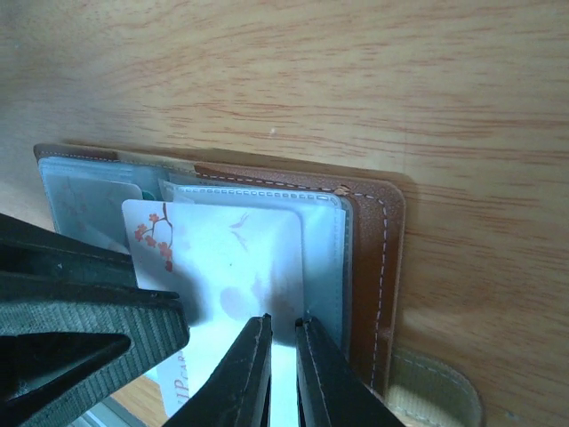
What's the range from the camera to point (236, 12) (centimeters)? 8.2 centimeters
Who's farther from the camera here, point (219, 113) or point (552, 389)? point (219, 113)
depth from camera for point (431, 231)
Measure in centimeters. 7.3 centimeters
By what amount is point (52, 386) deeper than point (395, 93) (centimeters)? 3.0 centimeters
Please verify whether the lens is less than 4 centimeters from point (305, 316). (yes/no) no
